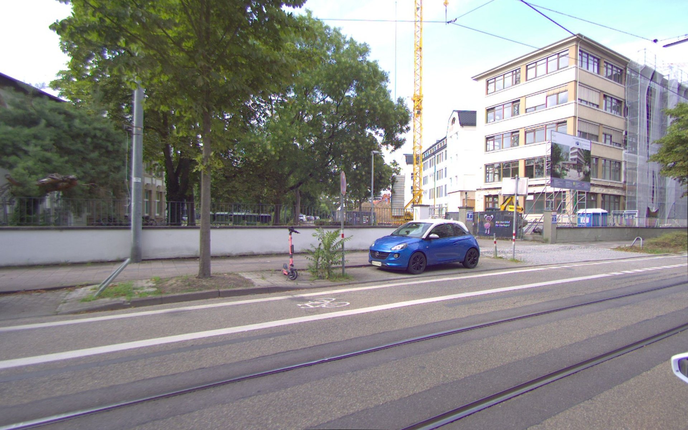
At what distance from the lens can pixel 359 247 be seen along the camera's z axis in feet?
47.4

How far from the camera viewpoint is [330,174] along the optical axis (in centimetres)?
2706

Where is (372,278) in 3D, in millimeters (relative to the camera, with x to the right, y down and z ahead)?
(639, 1469, 8890)

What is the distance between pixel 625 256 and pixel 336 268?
1313 centimetres

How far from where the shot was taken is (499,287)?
24.1 feet

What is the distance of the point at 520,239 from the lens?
73.0ft

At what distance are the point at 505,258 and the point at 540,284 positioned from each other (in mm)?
5076

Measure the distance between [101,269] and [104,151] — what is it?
838 cm

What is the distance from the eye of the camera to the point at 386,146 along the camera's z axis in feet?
80.9

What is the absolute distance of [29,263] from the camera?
9178mm

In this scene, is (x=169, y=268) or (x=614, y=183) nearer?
(x=169, y=268)

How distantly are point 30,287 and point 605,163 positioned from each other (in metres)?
54.8

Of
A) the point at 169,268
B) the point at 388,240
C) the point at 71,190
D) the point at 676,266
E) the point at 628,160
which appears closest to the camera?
the point at 169,268

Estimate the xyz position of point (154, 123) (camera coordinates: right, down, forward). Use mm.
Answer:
(-9508, -4452, 17422)

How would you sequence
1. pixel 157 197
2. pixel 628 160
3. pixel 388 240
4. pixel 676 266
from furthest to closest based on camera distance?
pixel 628 160, pixel 157 197, pixel 676 266, pixel 388 240

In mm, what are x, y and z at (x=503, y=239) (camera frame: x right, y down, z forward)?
(9852, 1313, 22080)

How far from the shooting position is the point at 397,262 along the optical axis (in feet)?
31.6

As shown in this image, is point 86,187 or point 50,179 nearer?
point 50,179

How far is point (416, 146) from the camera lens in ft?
152

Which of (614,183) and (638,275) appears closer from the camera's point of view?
(638,275)

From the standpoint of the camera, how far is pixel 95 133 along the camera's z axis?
47.7 ft

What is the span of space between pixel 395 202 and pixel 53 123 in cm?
3600

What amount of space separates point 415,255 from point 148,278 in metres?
6.66
